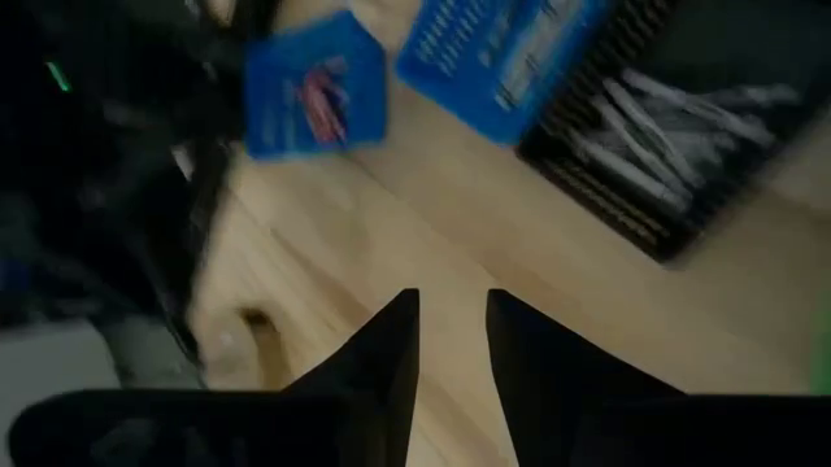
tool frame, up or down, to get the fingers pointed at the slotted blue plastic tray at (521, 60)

up

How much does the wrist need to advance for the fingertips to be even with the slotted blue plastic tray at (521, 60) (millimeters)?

184

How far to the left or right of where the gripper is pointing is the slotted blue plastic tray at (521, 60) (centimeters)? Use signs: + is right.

+5

